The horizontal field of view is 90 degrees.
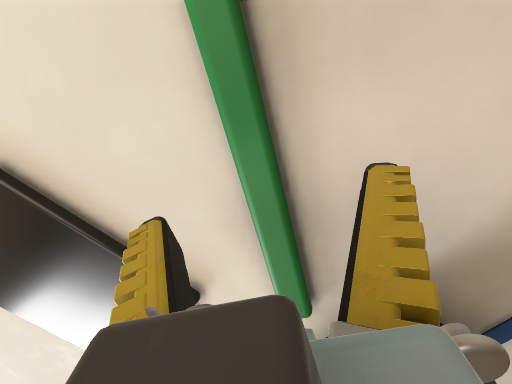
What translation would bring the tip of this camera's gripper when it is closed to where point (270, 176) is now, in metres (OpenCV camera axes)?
(0.006, -0.023, 0.050)

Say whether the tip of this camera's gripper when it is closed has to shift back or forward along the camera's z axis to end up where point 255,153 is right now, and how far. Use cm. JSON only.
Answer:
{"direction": "forward", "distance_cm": 4.3}

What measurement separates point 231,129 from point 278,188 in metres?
0.057

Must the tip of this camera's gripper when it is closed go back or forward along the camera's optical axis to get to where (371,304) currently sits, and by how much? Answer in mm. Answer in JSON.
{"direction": "back", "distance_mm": 79}

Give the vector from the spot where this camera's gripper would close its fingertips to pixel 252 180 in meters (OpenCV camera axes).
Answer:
(-0.008, -0.021, 0.053)

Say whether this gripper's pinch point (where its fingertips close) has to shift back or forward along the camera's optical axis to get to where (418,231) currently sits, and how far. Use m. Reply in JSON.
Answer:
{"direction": "back", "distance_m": 0.063}

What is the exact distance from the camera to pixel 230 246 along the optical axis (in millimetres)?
249

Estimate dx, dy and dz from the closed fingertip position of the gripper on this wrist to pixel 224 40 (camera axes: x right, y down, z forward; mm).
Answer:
(-24, -104, 13)

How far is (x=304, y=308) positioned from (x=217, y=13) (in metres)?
0.251

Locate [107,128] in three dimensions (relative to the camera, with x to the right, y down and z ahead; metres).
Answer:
(-0.122, -0.052, 0.209)

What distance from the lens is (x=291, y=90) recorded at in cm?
18.0

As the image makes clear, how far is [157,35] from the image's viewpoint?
0.174m

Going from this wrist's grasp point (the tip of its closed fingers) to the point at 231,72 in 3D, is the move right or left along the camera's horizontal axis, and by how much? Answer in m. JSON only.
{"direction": "left", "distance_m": 0.020}

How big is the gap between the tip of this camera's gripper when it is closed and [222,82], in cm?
9.0

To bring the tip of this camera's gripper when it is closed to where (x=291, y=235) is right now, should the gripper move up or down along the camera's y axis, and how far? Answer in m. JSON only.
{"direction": "down", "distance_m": 0.025}

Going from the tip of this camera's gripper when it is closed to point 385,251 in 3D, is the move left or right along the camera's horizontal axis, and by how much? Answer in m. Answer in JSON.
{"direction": "right", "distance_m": 0.033}

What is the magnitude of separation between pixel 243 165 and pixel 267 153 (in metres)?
0.020

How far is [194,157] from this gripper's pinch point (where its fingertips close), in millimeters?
98

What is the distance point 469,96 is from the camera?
169mm

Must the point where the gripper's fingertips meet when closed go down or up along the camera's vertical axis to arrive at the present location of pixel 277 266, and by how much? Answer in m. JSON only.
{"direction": "down", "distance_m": 0.055}
